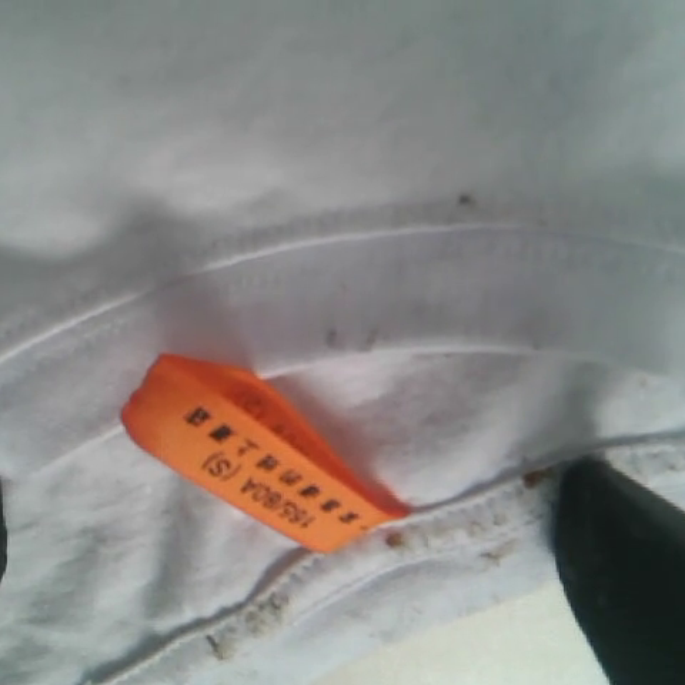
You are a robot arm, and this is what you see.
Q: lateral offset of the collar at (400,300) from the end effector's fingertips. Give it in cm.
1.6 centimetres right
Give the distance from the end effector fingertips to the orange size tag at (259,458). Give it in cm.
roughly 2.0 centimetres
